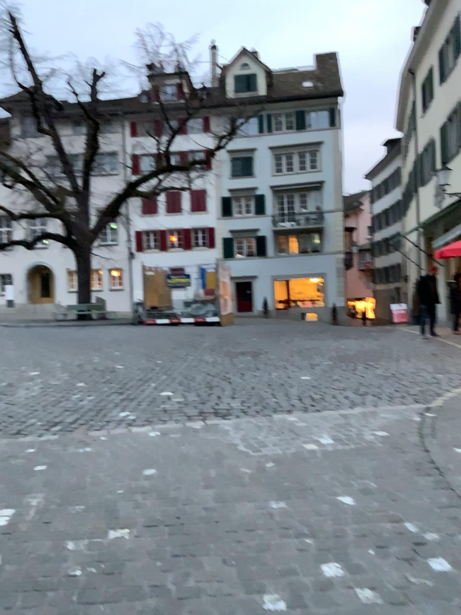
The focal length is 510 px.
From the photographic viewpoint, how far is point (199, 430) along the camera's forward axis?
4.63 metres

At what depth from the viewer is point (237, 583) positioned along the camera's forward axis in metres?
2.26

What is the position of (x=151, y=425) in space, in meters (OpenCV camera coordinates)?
(-0.73, 1.16, 4.78)

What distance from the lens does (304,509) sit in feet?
9.88

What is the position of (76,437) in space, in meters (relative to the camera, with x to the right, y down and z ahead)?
(-1.33, 1.18, 4.46)

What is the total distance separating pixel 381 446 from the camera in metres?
4.07

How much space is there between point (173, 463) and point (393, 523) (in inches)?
64.7

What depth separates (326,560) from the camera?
247 centimetres

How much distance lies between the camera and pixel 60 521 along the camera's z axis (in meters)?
2.90

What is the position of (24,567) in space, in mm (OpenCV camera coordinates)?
(-972, 1258, 2428)

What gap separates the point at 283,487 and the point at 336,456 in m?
0.73

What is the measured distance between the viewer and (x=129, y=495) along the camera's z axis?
128 inches

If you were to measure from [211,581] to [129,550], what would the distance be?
508 mm

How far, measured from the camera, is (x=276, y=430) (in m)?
4.58

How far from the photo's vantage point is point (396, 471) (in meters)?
3.58
